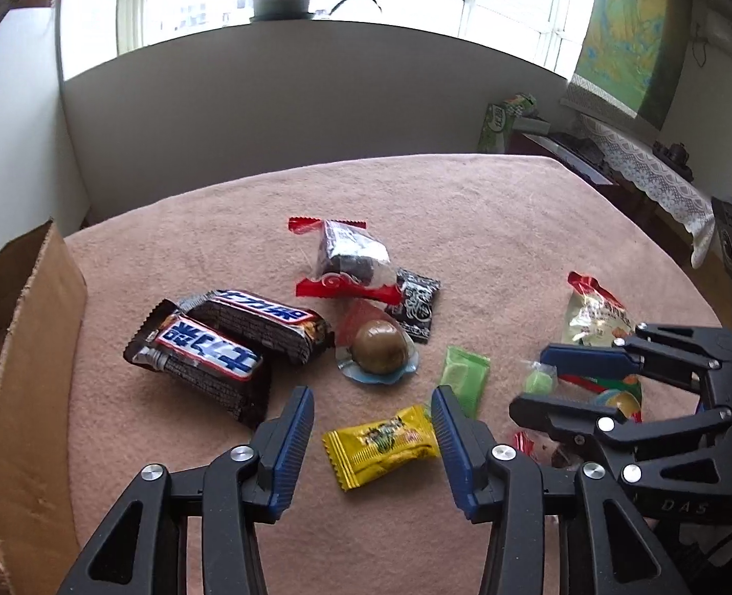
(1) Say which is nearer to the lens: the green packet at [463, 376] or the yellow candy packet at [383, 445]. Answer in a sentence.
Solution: When the green packet at [463, 376] and the yellow candy packet at [383, 445] are compared by distance to the camera, the closer is the yellow candy packet.
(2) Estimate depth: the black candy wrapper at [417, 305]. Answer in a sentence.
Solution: From the look of it, the black candy wrapper at [417, 305] is 17.5 cm from the camera.
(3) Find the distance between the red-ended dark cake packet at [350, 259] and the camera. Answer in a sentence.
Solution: The red-ended dark cake packet at [350, 259] has a depth from the camera of 15.9 cm.
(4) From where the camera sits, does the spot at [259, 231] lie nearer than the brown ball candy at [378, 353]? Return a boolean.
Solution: false
